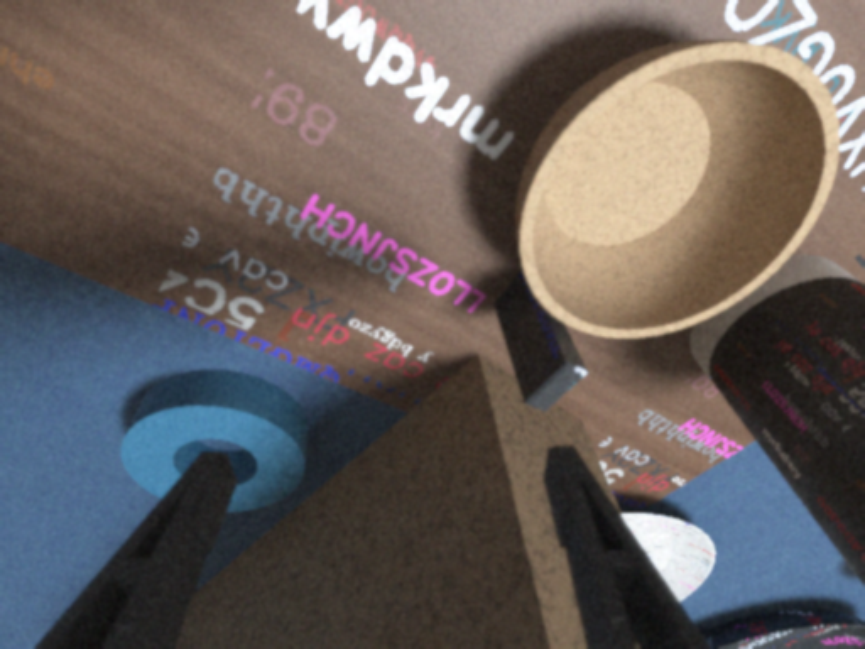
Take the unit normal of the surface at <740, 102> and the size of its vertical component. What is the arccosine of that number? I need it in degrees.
63 degrees
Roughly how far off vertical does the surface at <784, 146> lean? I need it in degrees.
15 degrees
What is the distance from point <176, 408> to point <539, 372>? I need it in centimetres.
13 cm
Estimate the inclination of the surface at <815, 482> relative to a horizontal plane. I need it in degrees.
90 degrees
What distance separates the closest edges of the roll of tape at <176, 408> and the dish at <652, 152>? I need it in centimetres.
11 cm
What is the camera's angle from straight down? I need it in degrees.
39 degrees
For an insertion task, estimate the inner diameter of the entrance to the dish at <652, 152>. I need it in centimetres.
7 cm
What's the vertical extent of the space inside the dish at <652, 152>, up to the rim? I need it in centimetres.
3 cm
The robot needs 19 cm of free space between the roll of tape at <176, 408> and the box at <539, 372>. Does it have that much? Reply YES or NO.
NO
